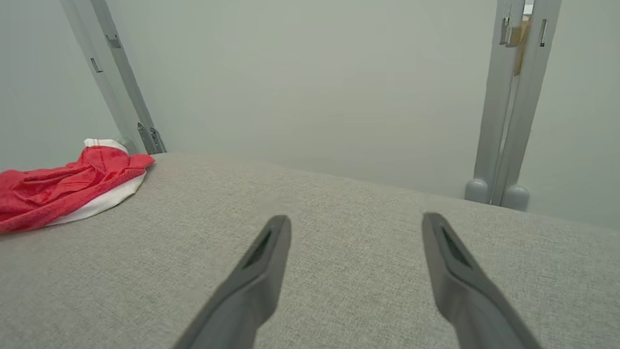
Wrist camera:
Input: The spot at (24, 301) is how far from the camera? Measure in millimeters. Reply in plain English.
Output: Depth: 275 millimeters.
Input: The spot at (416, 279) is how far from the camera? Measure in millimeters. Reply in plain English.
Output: Depth: 227 millimeters.
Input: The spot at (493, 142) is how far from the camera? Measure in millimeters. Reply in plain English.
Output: Depth: 534 millimeters.
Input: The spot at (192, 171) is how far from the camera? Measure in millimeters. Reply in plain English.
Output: Depth: 462 millimeters.
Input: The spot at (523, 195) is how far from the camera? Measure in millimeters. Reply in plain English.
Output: Depth: 538 millimeters.
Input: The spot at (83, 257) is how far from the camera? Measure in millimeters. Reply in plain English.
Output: Depth: 313 millimeters.
